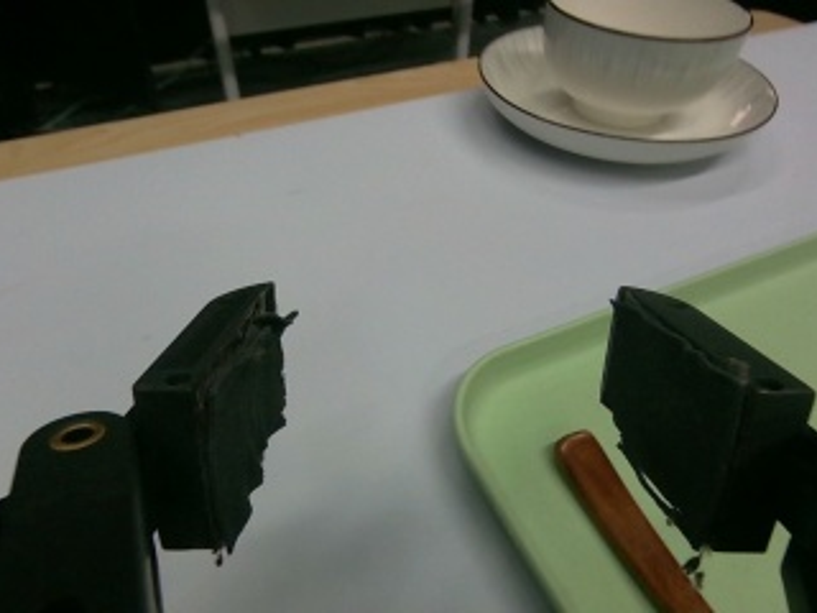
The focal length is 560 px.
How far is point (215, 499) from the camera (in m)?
0.073
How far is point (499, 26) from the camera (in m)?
2.223
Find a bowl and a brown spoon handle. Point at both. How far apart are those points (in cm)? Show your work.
Bowl: pixel (639, 54), depth: about 29.0 cm
Brown spoon handle: pixel (606, 499), depth: about 17.7 cm
Difference across the image: about 20.4 cm
Depth difference = 29.0 - 17.7 = 11.3 cm
Straight-line distance = sqrt(difference across the image^2 + depth difference^2) = sqrt(20.4^2 + 11.3^2) = 23.3 cm
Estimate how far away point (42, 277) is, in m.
0.261
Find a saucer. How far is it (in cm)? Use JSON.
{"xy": [639, 144], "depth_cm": 29.1}
